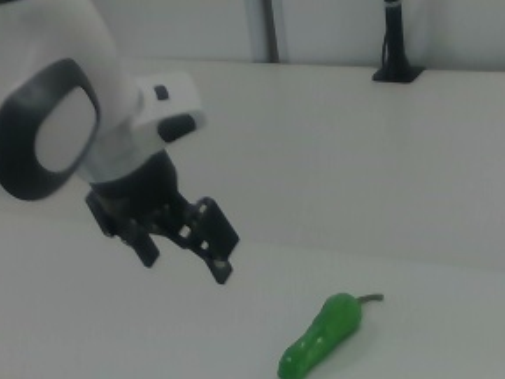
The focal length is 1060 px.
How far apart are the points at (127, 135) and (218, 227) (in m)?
0.13
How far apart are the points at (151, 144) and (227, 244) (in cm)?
13.0
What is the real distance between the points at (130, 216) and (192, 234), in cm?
6.6
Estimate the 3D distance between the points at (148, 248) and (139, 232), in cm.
2.2
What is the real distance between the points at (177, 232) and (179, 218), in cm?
2.7
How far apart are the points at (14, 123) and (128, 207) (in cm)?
18.8
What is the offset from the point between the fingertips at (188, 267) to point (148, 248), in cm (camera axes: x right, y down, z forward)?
-4.1, -2.0, 1.2
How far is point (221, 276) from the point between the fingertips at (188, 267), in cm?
5.0
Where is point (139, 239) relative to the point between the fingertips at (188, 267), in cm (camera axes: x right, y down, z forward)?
-4.9, -2.8, -0.2
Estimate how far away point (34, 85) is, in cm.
78.3
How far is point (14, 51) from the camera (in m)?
0.78
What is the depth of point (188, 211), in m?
0.95
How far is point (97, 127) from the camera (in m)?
0.86
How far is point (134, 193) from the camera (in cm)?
92.8
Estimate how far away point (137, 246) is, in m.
1.05
